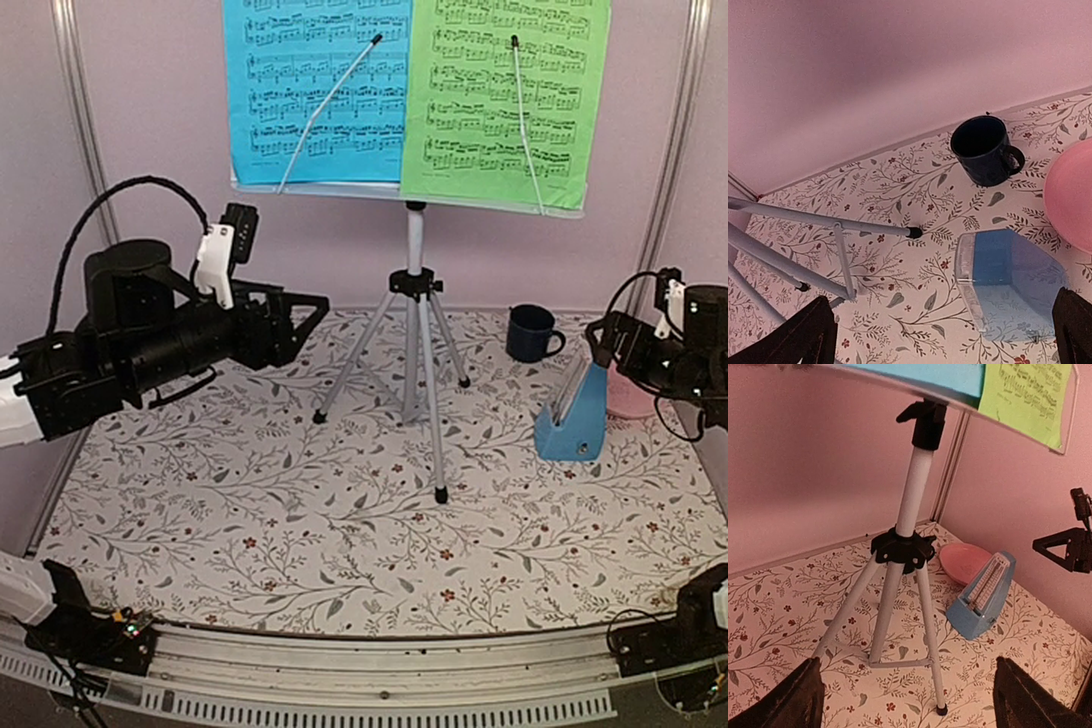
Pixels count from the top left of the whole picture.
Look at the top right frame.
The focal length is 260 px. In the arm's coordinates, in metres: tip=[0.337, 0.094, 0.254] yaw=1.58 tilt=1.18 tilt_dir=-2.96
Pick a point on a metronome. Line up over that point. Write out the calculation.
Metronome: at (1010, 291)
Where the gripper would land: (1024, 340)
Error right in the picture ≈ 0.015 m (measured in the arm's xy plane; from this camera angle, the point appears left of the landing spot)
Error up in the picture ≈ 0.023 m
Picture right, in the arm's axes = (cos(yaw), sin(yaw)) = (cos(1.58), sin(1.58)) = (-0.009, 1.000)
Picture up, in the arm's axes = (-sin(yaw), cos(yaw)) = (-1.000, -0.009)
Move = error right × picture right + error up × picture up = 0.015 × (-0.009, 1.000) + 0.023 × (-1.000, -0.009) = (-0.023, 0.015) m
Goal = tip + move = (0.337, 0.094) + (-0.023, 0.015) = (0.314, 0.109) m
Distance to move = √((-0.023)² + 0.015²) = 0.027 m
Lined up before moving (within 0.02 m)? 0.027 ≥ 0.02, so no
